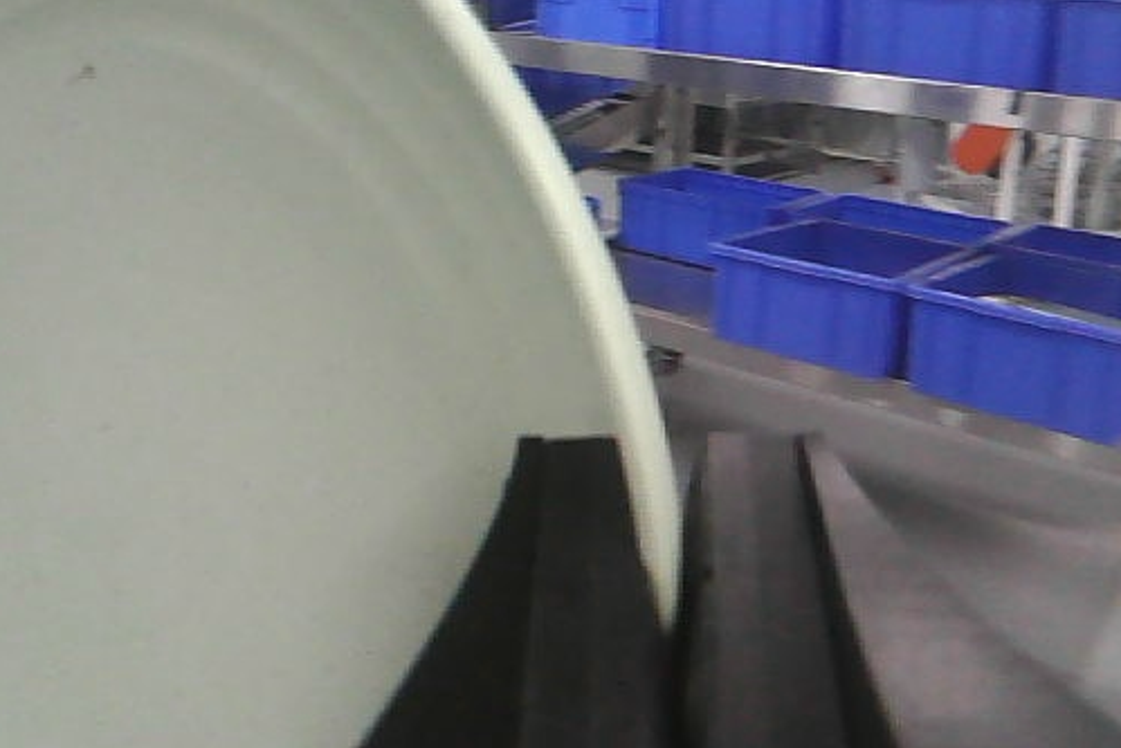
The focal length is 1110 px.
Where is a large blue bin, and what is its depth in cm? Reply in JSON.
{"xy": [809, 290], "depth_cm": 194.0}
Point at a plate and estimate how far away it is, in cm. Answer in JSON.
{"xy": [284, 270], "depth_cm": 14.3}
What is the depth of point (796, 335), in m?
1.979
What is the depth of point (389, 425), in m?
0.134
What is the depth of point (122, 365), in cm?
15.7
